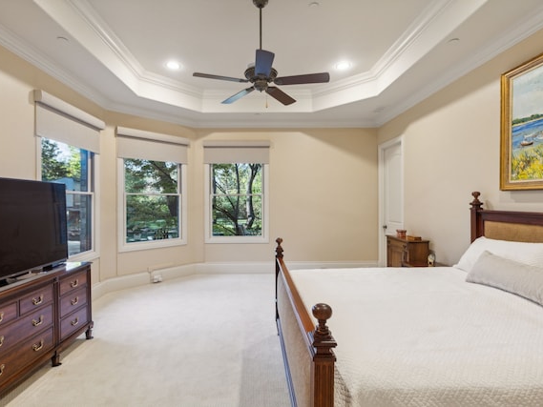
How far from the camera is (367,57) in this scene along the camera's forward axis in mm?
3453

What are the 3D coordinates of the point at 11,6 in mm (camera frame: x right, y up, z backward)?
(-1921, 1458, -2020)

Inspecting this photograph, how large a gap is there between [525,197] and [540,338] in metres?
1.56

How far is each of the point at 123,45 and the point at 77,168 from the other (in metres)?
1.56

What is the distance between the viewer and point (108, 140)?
386 cm

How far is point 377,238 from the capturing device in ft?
16.4

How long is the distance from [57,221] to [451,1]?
384 centimetres

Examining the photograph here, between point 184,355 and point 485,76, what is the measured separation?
3744mm

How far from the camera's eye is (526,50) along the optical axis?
239cm

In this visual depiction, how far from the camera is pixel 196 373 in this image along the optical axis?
6.96 feet

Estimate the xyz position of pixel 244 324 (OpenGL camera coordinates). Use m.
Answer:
(-0.28, -1.26, -2.94)

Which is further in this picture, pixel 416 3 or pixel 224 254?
pixel 224 254

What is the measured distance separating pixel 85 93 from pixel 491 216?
4583mm

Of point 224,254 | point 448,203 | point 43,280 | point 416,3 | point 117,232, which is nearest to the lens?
point 43,280

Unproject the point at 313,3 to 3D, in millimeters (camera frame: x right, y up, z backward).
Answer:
(356, 1726, -2454)

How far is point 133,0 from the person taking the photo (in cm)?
236

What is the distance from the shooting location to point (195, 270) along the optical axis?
15.9 ft

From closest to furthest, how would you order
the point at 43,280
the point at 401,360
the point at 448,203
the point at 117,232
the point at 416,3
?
the point at 401,360 < the point at 43,280 < the point at 416,3 < the point at 448,203 < the point at 117,232

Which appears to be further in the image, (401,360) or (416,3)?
(416,3)

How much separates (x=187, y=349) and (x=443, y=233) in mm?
3014

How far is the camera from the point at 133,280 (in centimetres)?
412

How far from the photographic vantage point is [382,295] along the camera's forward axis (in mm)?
1910

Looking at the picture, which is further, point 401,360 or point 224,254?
point 224,254
